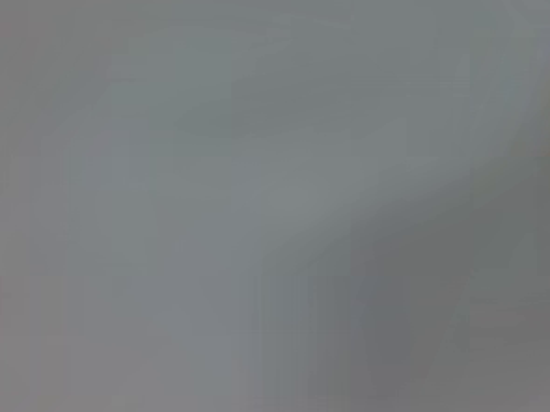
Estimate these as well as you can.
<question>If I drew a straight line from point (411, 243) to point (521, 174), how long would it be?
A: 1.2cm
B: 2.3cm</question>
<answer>B: 2.3cm</answer>
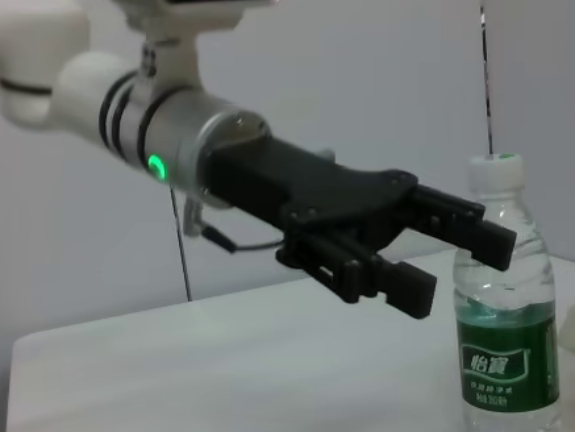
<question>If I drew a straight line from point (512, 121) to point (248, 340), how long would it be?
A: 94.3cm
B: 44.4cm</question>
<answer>B: 44.4cm</answer>
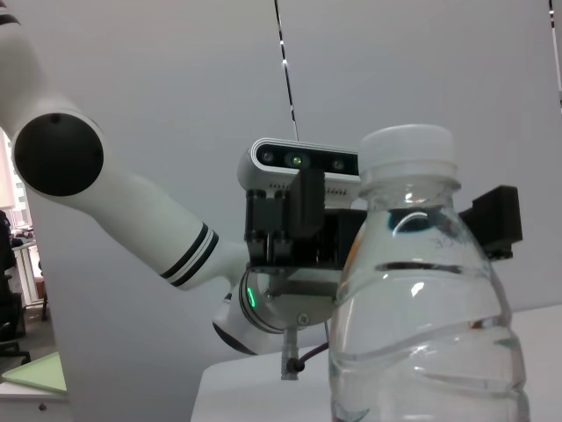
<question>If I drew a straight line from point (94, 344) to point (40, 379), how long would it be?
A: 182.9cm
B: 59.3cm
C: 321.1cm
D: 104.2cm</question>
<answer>D: 104.2cm</answer>
